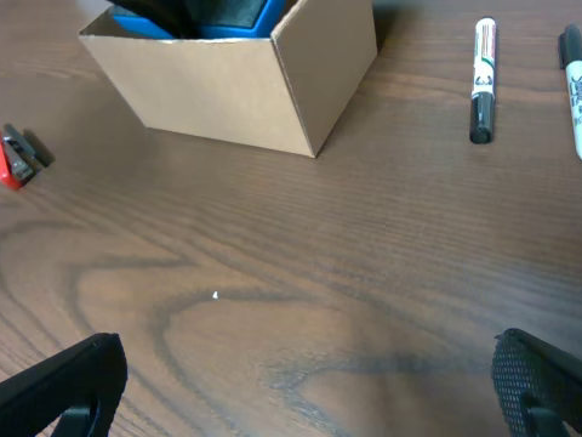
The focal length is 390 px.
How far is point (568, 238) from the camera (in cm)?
21.1
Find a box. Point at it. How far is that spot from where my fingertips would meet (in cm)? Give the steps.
Where the fingertips would meet: at (303, 361), depth ≈ 9.5 cm
Box: at (247, 91), depth ≈ 26.1 cm
Ahead = object depth - fingertip depth = 26.1 - 9.5 = 16.6 cm
Right of the fingertips ≈ -3.7 cm
Down from the fingertips ≈ -11.8 cm
Distance = sqrt(ahead^2 + right^2 + down^2) = sqrt(16.6^2 + (-3.7)^2 + (-11.8)^2) = 20.7 cm
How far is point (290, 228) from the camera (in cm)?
26.5
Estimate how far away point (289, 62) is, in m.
0.241
